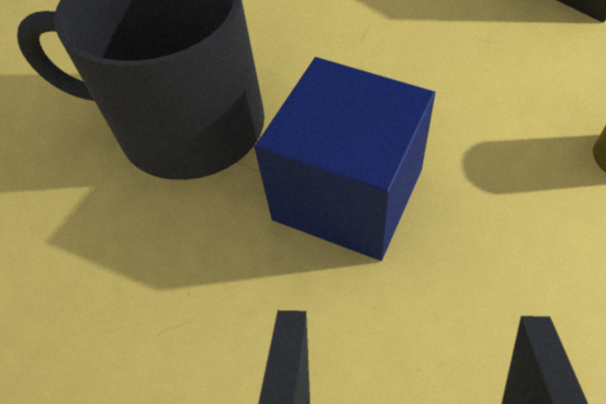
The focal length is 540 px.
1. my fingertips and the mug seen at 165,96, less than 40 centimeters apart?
yep
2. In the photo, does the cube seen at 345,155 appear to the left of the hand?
yep
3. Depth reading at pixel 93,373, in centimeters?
23.4
